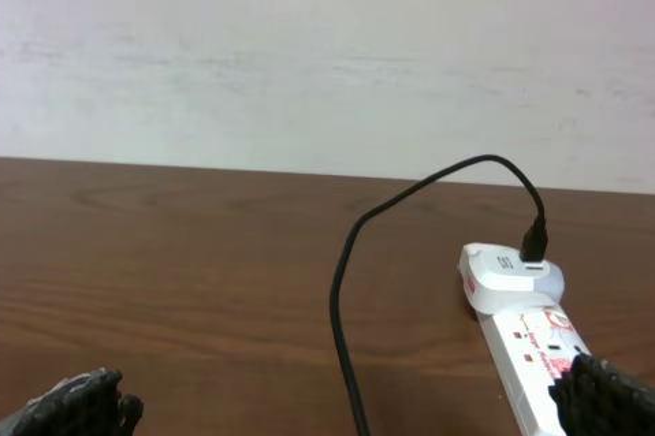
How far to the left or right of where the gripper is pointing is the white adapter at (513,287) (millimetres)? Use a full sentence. I need to move sideways to line up with the white adapter, and the move is 145 mm right.
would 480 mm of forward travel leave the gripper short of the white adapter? Nope.
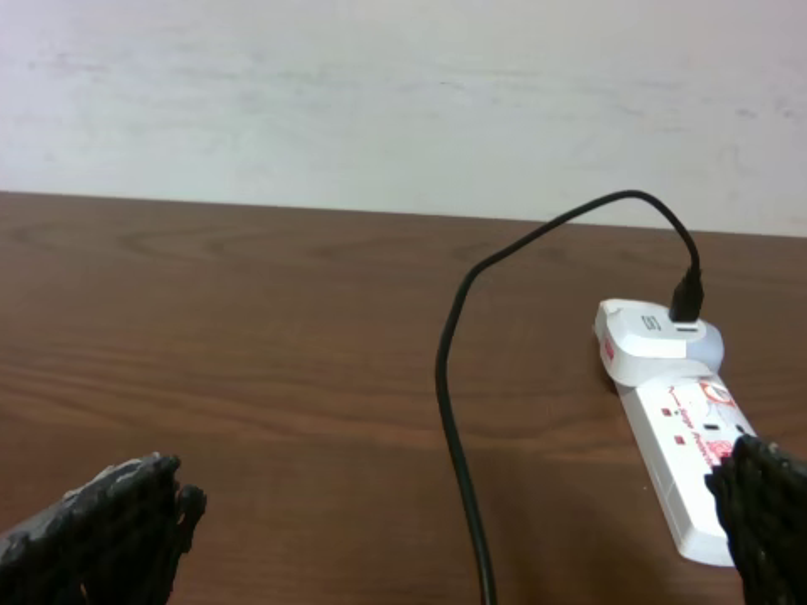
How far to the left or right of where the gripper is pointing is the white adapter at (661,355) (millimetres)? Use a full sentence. I need to move sideways to line up with the white adapter, and the move is 145 mm right.
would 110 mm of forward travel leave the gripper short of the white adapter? Yep.
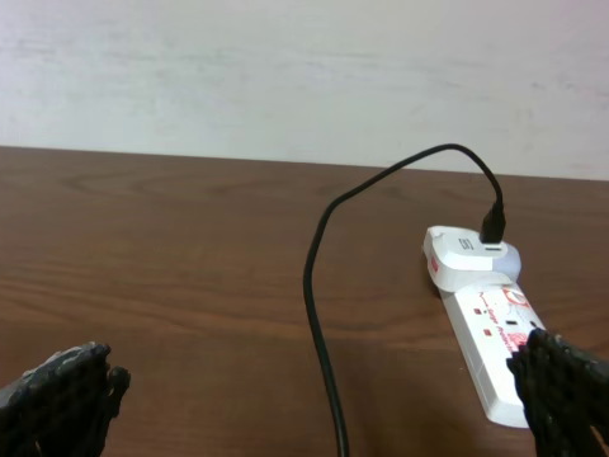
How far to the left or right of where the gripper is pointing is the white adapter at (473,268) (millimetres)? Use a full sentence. I need to move sideways to line up with the white adapter, and the move is 145 mm right.
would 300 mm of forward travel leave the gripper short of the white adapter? Nope.
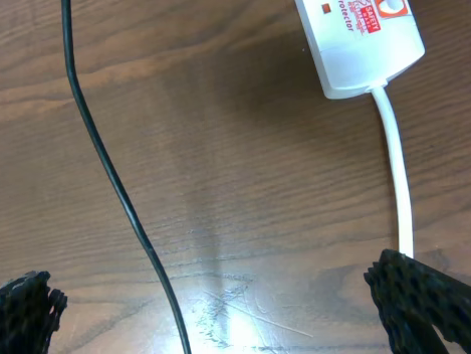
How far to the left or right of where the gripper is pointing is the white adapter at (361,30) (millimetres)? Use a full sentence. I need to move sideways to line up with the white adapter at (361,30), and the move is 107 mm right.
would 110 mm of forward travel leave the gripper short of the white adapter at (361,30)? Yep.
